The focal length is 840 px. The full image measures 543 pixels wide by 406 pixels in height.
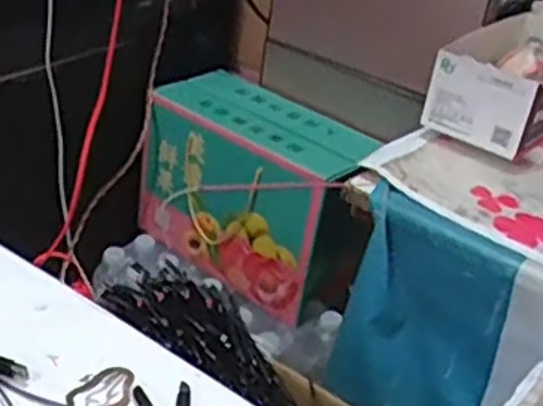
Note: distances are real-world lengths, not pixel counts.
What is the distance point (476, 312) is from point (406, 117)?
13.21 inches

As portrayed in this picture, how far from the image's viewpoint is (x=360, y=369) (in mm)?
978

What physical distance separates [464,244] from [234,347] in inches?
11.30

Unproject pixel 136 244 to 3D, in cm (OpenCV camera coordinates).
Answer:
(-20.4, 6.2, 125.8)

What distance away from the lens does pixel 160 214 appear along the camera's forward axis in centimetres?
122.2

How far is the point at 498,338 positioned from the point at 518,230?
4.42 inches

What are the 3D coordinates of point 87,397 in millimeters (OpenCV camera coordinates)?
(-132, 139, 593)

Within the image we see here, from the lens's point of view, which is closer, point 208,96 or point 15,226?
point 15,226

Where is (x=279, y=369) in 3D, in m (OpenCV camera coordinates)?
(0.010, 0.200, 1.009)

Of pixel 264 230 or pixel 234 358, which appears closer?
pixel 234 358

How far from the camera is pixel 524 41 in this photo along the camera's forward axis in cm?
105.6

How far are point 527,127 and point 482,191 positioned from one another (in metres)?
0.09

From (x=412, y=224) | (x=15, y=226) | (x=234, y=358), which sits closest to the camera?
(x=412, y=224)

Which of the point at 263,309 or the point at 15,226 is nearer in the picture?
the point at 15,226

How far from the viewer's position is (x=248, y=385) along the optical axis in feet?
3.07

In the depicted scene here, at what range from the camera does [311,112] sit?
3.818ft

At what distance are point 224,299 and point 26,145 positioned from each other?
0.31 m

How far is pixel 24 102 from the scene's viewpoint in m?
1.00

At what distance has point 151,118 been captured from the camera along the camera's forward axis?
46.47 inches

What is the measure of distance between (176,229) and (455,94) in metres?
0.47

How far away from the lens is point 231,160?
1.11m

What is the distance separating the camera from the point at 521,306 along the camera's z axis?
2.705 feet

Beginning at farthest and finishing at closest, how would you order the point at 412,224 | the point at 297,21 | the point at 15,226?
the point at 297,21 > the point at 15,226 > the point at 412,224
